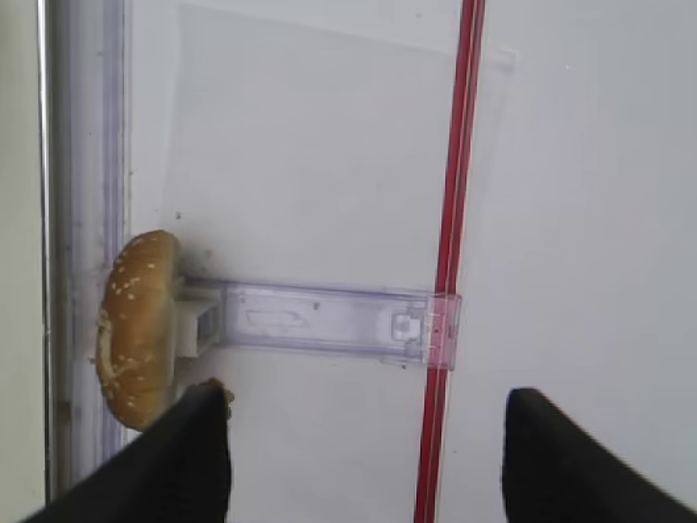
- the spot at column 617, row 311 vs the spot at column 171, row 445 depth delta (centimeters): 21.8
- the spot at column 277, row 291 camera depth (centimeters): 31.8
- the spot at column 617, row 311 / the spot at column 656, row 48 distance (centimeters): 12.4
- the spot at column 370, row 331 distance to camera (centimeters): 32.0
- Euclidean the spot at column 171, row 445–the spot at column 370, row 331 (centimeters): 22.9
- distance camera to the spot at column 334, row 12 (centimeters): 29.4
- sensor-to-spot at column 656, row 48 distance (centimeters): 29.0
